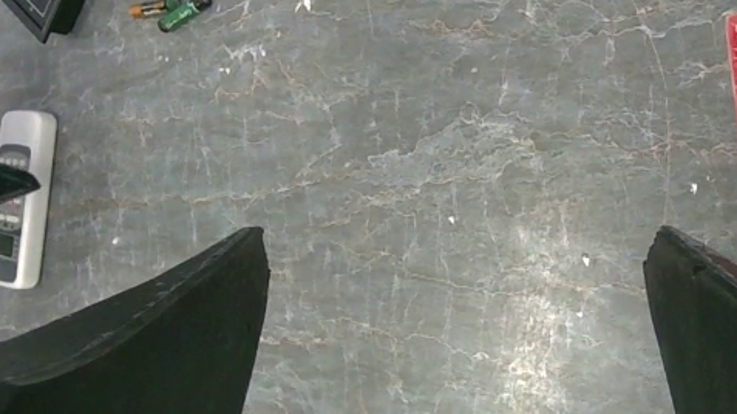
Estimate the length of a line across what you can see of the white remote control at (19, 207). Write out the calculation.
Real span: about 13.1 cm
Edges: (10, 286), (30, 111)
Span in pixels = sqrt((30 - 10)^2 + (286 - 111)^2) = 176 px
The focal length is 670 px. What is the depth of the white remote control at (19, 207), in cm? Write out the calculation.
Depth = focal length * real span / span in pixels = 670 * 13.1 / 176 = 49.9 cm
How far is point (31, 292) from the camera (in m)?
0.506
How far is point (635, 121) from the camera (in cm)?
29.6
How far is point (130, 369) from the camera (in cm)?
8.7
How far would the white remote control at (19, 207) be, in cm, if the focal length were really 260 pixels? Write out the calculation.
Depth = focal length * real span / span in pixels = 260 * 13.1 / 176 = 19.4 cm
